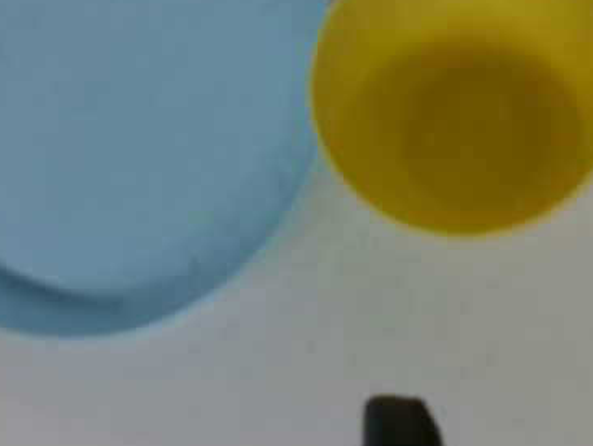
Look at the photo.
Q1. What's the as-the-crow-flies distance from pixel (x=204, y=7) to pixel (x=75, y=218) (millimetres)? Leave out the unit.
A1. 90

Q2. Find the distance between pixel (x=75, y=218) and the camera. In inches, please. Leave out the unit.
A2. 13.9

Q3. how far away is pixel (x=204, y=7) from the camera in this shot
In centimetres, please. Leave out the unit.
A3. 34.7

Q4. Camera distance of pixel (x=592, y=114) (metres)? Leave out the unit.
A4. 0.294

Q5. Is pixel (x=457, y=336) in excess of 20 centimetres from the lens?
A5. Yes.

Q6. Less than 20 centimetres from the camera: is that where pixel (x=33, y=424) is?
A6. No.

